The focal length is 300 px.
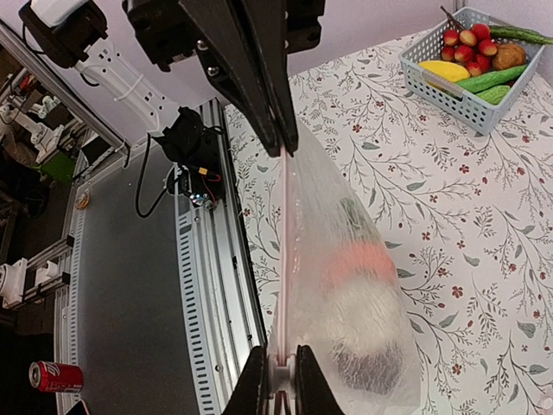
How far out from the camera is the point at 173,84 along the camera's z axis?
0.667 m

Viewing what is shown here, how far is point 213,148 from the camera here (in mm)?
609

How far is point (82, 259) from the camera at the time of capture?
0.635 metres

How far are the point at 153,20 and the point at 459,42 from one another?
607 mm

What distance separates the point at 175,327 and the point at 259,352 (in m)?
0.441

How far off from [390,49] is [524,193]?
0.441 m

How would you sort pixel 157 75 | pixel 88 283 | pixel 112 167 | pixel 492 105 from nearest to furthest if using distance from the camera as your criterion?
pixel 492 105 → pixel 88 283 → pixel 157 75 → pixel 112 167

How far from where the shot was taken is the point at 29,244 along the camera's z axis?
2.225 meters

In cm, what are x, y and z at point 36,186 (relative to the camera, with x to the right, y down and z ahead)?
(-271.8, -22.4, 255.4)

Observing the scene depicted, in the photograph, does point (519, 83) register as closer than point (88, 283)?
Yes

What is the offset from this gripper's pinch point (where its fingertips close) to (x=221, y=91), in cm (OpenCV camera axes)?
(-3.0, -11.2, 5.1)

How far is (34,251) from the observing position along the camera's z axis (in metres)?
2.118

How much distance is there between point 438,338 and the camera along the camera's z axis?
12.57 inches

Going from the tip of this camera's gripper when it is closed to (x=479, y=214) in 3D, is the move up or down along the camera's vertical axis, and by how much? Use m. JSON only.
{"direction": "up", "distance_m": 0.039}

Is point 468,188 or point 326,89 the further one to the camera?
point 326,89

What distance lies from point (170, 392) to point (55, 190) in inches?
116.79

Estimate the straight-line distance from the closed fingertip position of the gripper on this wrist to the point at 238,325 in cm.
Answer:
36.2

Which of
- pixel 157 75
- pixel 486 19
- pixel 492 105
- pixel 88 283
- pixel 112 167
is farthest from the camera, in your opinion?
pixel 112 167

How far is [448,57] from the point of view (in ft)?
1.605

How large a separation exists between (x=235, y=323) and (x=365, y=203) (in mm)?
275

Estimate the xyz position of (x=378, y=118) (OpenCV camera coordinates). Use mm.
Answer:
(188, -163, 513)

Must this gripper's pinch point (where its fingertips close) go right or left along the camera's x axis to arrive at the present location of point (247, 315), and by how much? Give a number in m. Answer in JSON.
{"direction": "left", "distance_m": 0.047}

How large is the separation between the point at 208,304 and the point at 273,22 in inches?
17.45

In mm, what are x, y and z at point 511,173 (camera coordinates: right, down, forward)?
(379, -53, 372)

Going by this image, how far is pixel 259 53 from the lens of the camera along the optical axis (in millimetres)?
103

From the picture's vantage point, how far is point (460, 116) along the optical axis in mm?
438

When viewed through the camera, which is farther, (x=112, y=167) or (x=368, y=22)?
(x=112, y=167)
